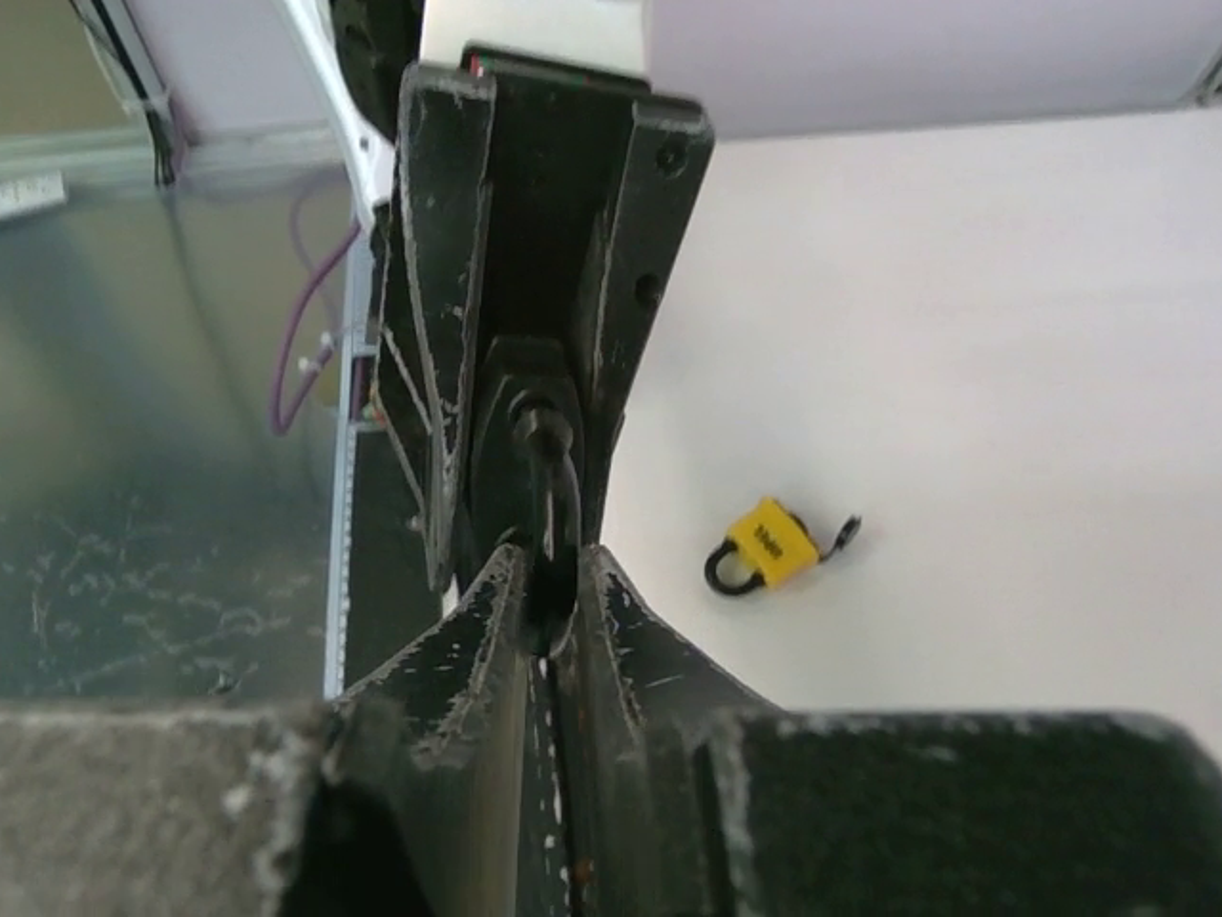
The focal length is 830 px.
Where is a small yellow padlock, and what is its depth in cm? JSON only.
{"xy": [770, 543], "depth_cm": 48.9}
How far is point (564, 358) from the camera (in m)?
0.225
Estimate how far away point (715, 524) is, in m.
0.525
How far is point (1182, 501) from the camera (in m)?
0.526
